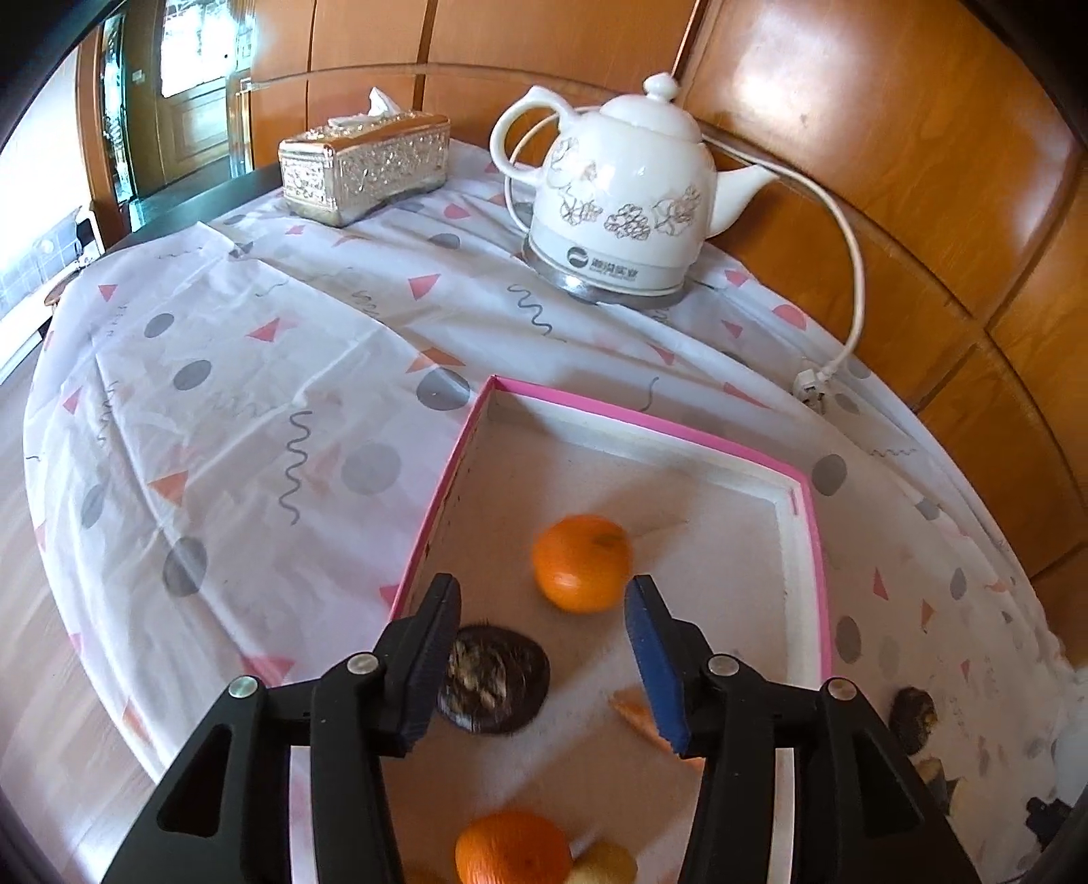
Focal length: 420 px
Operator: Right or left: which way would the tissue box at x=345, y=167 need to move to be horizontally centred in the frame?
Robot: right
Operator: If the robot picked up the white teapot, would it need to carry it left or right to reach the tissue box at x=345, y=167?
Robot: left
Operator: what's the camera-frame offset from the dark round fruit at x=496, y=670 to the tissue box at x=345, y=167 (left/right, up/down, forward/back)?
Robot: left by 17 cm; up by 36 cm; forward by 16 cm
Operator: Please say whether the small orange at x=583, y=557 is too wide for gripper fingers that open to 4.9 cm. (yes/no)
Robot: no
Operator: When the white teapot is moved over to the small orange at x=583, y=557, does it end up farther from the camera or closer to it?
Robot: closer
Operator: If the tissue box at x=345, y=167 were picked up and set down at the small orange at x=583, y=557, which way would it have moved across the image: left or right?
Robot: right
